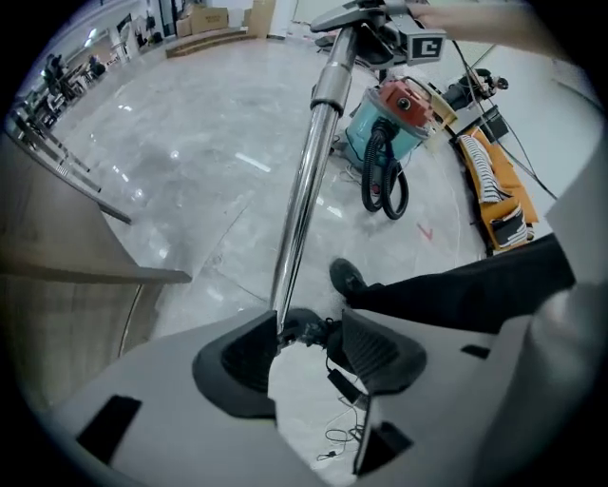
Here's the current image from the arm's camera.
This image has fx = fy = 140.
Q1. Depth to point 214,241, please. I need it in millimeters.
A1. 448 mm

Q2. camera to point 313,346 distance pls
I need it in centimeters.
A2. 43.6 cm

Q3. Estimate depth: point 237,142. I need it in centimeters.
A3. 55.4 cm

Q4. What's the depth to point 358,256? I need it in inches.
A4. 22.1 in

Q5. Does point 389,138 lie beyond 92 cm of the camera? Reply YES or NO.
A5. NO

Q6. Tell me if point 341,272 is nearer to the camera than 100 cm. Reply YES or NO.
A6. YES

